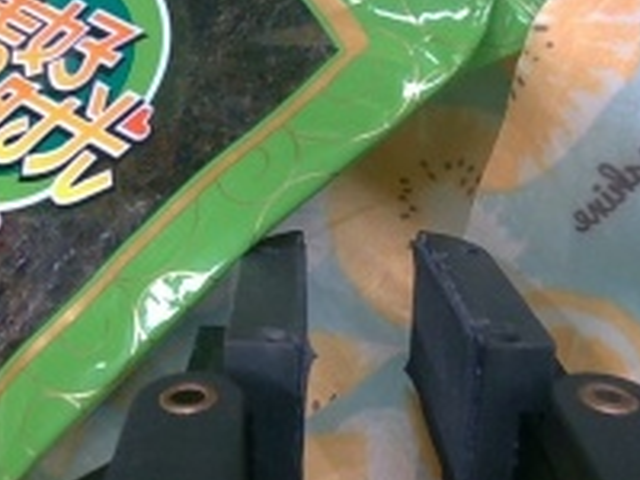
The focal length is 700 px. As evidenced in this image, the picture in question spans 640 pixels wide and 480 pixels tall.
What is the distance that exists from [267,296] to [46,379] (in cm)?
3.0

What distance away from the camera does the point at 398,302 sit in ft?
0.357

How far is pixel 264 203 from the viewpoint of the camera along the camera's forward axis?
0.290 feet

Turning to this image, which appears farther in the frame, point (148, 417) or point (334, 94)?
point (334, 94)

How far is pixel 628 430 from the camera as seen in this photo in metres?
0.065

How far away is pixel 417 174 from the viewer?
114 mm

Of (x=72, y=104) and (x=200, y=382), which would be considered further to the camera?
(x=72, y=104)

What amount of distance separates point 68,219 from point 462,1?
0.064 meters

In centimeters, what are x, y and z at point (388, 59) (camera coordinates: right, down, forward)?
(0.9, -2.4, 9.1)

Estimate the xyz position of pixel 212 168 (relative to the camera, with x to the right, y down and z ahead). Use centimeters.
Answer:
(-1.4, -0.9, 9.1)

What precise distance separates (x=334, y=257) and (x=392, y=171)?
0.056 ft

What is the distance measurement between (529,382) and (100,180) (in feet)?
0.236

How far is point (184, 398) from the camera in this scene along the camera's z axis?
0.069 meters

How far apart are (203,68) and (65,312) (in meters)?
0.038

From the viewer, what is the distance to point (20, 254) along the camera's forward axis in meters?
0.103

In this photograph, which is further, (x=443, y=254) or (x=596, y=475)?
(x=443, y=254)

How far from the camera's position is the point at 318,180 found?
88mm

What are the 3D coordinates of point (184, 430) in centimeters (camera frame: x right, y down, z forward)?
(-1.2, 1.7, 6.3)

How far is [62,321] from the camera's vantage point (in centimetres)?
8.8

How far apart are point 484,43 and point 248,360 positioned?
0.051 metres

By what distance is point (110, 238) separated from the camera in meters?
0.104
